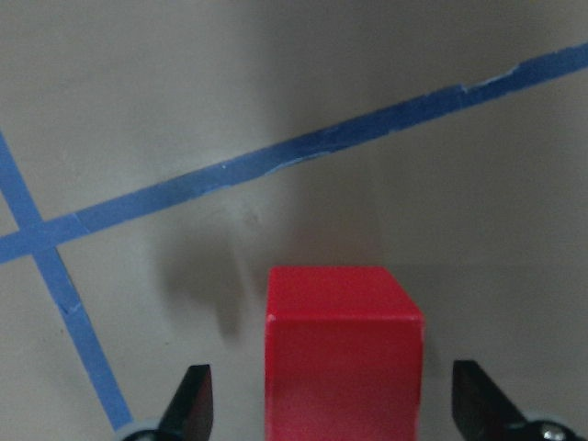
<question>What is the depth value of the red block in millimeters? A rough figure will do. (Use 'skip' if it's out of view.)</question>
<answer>126</answer>
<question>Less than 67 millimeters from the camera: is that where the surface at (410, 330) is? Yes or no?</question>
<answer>No.</answer>
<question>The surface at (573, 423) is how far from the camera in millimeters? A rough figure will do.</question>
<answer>194</answer>
